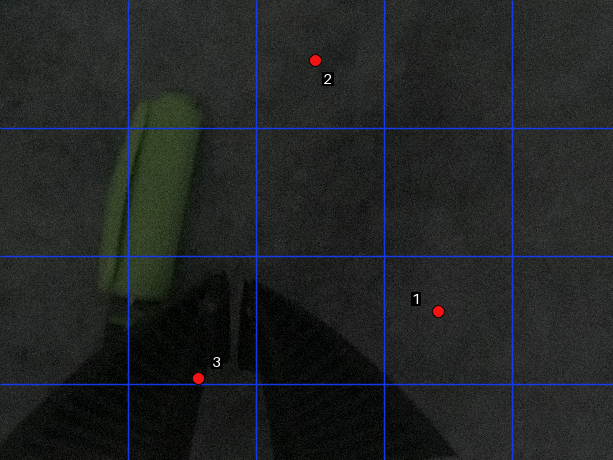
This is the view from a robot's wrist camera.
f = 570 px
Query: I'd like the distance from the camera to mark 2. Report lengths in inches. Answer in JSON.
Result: {"result_in": 5.1}
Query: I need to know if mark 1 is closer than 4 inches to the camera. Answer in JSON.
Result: {"result": false}
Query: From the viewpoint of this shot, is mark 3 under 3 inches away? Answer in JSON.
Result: {"result": false}
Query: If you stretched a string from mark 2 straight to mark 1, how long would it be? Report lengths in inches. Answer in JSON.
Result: {"result_in": 2.7}
